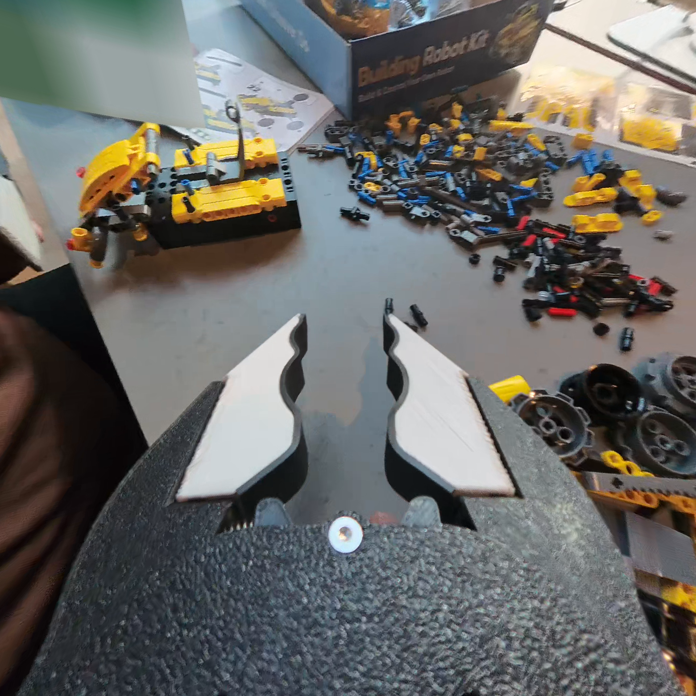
At what distance from the camera does the point at (515, 491) appear? Answer in a sentence.
Answer: The camera is separated from the point at (515, 491) by 6.3 cm.
I'd like to know the distance between the point at (443, 54) and the point at (540, 66). Answer in a sentence.
Answer: Measured in 3D, the distance from the point at (443, 54) to the point at (540, 66) is 15.0 cm.
Between the point at (90, 567) and the point at (540, 66), which is further from where the shot was taken? Answer in a sentence.
Answer: From the camera's viewpoint, the farther of the point at (540, 66) and the point at (90, 567) is the point at (540, 66).
Is the point at (11, 356) less than 10 cm out from the lens? Reply YES or NO.
Answer: NO
Can you see whether the point at (191, 661) or the point at (241, 45) is farther from the camera? Answer in a sentence.
Answer: Of the point at (191, 661) and the point at (241, 45), the camera is farther from the point at (241, 45).
distance from camera to the point at (443, 54)? Answer in a sentence.
Answer: The range from the camera to the point at (443, 54) is 26.8 cm.
